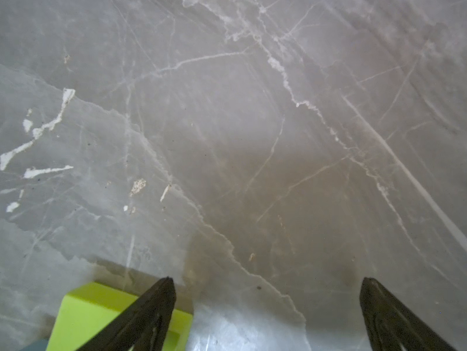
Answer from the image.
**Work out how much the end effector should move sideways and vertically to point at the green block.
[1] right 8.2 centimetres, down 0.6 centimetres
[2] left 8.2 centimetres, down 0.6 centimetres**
2

